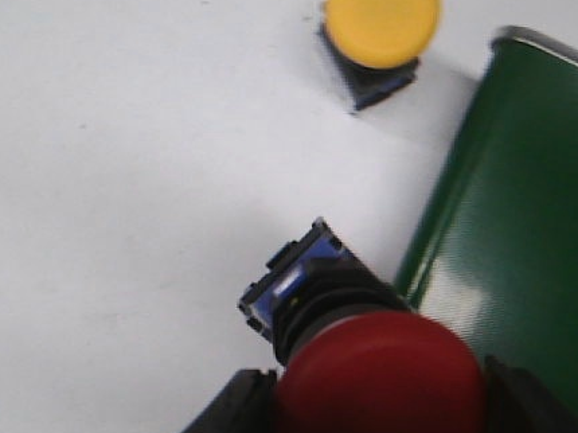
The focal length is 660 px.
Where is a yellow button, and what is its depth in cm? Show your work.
Location: (379, 10)
Edge pixels: (325, 18), (437, 18)
Apparent size = 437 - 325 = 112 px
Actual size ≈ 3.7 cm
Depth = focal length · actual size / apparent size = 660 · 3.7 / 112 = 21.8 cm
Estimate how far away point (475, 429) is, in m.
0.116
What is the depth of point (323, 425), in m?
0.109
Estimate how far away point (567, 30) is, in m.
0.301
